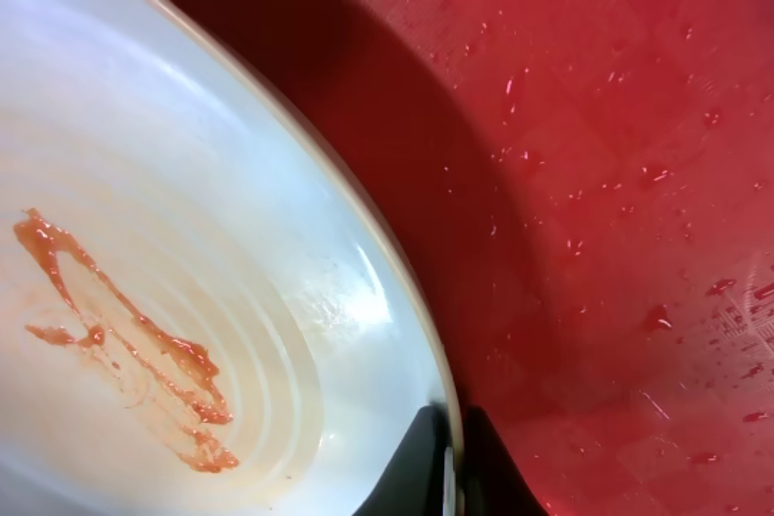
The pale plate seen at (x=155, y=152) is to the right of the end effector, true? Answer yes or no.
no
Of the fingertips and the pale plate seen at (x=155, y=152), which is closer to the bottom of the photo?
the fingertips
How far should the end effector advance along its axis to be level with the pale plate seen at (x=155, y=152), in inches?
0.3 inches
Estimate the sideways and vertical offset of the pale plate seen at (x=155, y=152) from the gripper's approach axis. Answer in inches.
2.0 inches to the left; 2.1 inches up
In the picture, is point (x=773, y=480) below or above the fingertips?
below
